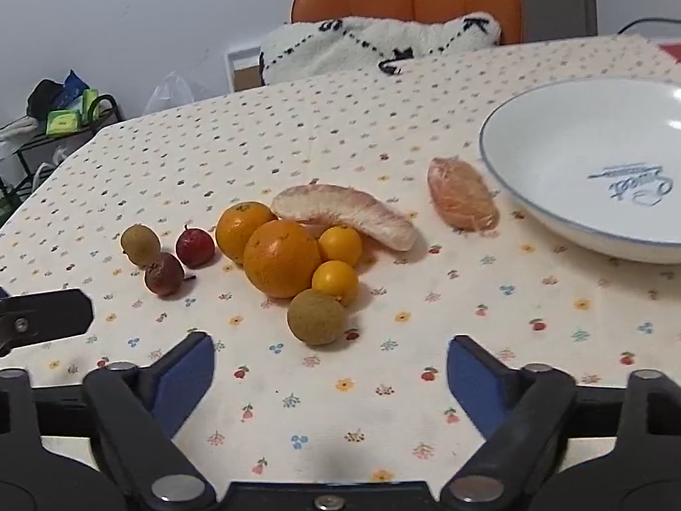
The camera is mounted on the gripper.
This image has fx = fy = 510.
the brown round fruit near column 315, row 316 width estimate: 2.8 cm
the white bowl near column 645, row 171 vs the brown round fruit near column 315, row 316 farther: The white bowl
